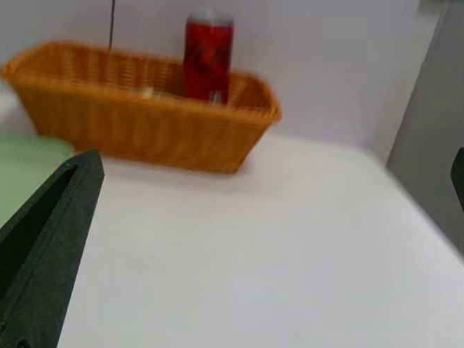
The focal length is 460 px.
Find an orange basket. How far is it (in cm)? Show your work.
Position in the image: (153, 135)
Endpoints: (10, 86), (266, 128)
Apparent span = √((266 − 10)² + (128 − 86)²) = 259 px
Actual span ≈ 25.3 cm
Depth = focal length × actual span ÷ apparent span = 460 × 25.3 ÷ 259 = 44.9 cm
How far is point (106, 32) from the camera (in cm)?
59.8
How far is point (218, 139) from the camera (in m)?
0.481
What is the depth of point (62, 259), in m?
0.090
